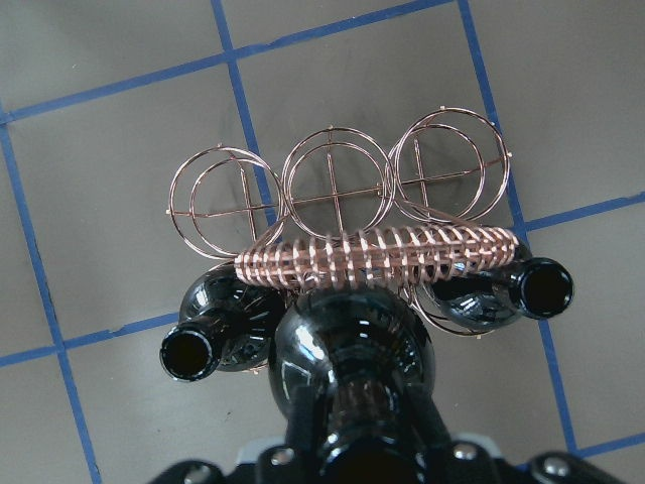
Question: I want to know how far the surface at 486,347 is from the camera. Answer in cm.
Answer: 46.6

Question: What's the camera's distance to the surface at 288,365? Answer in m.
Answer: 0.195

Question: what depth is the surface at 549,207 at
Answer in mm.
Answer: 459

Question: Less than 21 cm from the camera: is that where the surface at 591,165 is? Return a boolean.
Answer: false

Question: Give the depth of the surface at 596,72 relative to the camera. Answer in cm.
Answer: 45.3

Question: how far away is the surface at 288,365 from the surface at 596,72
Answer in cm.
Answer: 43.6

